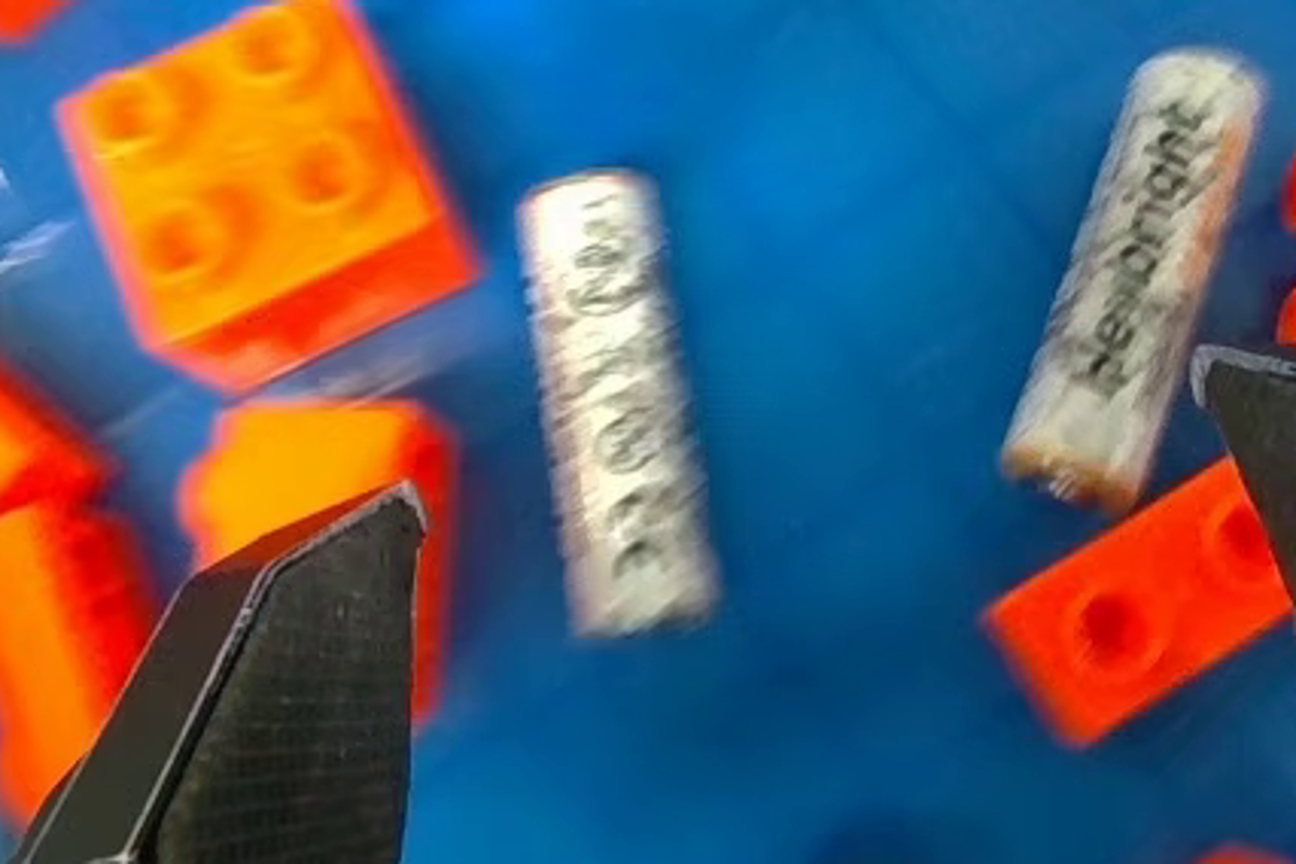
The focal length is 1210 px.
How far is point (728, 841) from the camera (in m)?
0.118
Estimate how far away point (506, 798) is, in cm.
11.9
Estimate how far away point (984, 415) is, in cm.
13.0
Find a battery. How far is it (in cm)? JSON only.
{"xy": [1105, 381], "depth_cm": 11.8}
